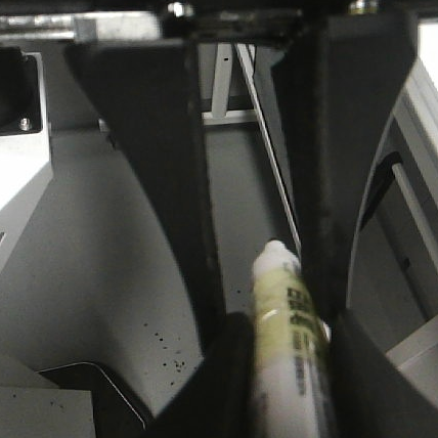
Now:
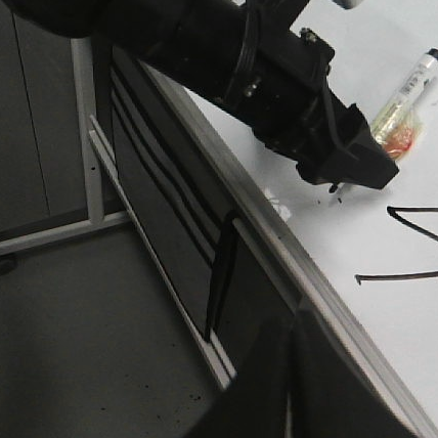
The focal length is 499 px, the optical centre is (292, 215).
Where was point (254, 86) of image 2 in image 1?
moved
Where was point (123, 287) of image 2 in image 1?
[231, 187]
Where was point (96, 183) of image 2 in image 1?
[226, 75]
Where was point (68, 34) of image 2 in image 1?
moved
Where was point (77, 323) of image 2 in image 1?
hidden
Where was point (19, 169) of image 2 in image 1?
hidden
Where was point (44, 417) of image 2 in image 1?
[140, 295]
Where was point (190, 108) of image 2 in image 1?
hidden
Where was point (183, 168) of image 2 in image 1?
hidden
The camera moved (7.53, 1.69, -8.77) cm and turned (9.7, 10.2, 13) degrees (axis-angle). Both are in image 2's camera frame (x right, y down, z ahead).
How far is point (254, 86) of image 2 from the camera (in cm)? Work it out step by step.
Same point in image 1: it moved, so can't triangulate
Depth: about 27.3 cm
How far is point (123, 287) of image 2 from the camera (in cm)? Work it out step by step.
Same point in image 1: (231, 187)
Lens distortion: small
Corrected for the turn = (231, 187) rotated by (-9.7, -10.2, -13) degrees = (142, 297)
Disparity in x = 142 - 123 = 19 px
Pixels from centre = 142 - 292 = -150 px
Depth = (focal length * move right - pixels from centre * move ahead) / disparity = (499 * 7.53 - (-150) * (-8.77)) / 19 = (3757.47 - 1315.5) / 19 = 2441.97 / 19 = 128.5 cm
